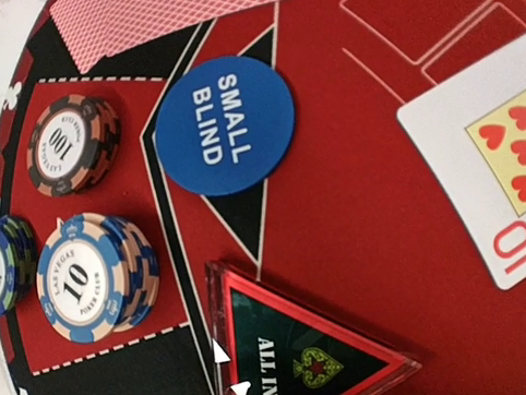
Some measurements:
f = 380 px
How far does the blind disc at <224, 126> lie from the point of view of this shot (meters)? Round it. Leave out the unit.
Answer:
0.12
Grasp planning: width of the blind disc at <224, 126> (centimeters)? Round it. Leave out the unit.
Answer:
5
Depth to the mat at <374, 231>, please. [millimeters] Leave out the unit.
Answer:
105
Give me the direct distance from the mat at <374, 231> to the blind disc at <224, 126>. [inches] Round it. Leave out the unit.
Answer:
2
